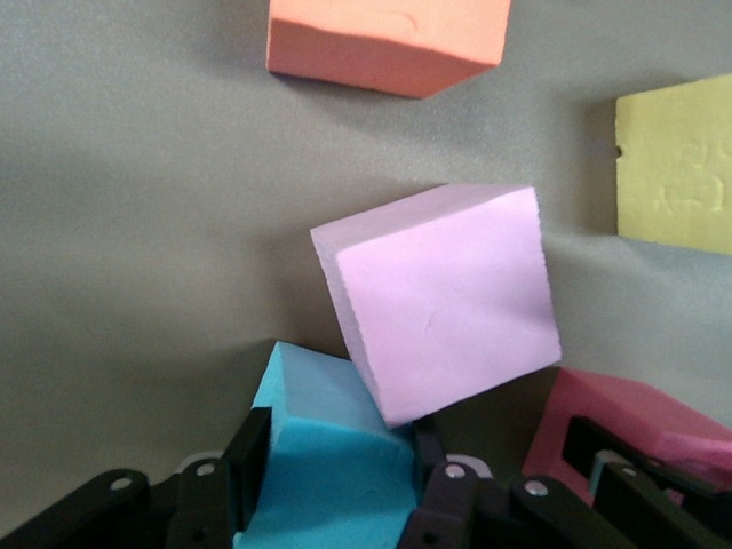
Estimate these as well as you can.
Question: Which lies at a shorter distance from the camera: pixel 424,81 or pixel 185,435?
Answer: Pixel 424,81.

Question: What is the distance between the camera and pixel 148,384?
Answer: About 17.7 cm.

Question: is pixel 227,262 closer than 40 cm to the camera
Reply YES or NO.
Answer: YES.

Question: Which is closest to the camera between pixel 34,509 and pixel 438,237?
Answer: Pixel 438,237.

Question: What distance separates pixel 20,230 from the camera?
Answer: About 15.4 cm.

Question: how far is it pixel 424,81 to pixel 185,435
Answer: About 16.6 cm.

